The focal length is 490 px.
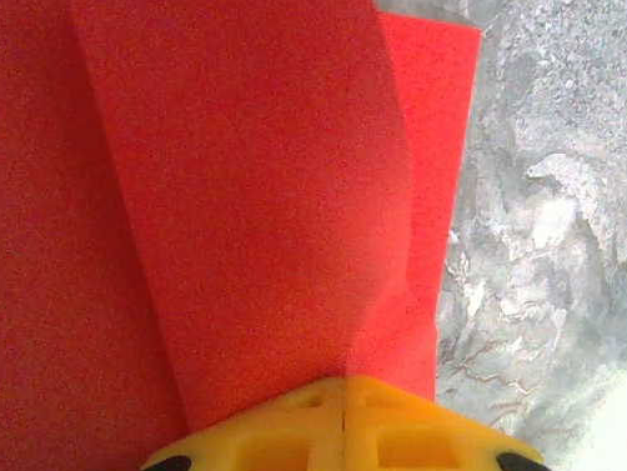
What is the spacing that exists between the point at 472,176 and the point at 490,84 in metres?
0.02

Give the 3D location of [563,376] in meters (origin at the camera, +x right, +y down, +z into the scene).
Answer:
(0.095, 0.054, 0.183)

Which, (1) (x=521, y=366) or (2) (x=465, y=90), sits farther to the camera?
(1) (x=521, y=366)

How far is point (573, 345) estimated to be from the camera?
0.18 meters

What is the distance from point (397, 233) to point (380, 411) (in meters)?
0.03

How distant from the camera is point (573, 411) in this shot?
20.7 centimetres

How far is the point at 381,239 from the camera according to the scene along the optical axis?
7.9 centimetres

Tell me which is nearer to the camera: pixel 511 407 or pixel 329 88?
pixel 329 88

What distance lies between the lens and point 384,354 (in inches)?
3.82

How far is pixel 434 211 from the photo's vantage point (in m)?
0.10

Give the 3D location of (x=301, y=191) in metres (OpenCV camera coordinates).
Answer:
(-0.002, -0.006, 0.067)

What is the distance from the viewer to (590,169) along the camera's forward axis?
0.457ft

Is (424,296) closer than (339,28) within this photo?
No

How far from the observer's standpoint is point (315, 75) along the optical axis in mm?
61

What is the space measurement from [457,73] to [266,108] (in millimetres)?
44

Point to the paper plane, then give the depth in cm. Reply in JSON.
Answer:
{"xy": [212, 169], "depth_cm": 5.9}

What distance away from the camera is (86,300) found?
59mm

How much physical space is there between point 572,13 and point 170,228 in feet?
0.34
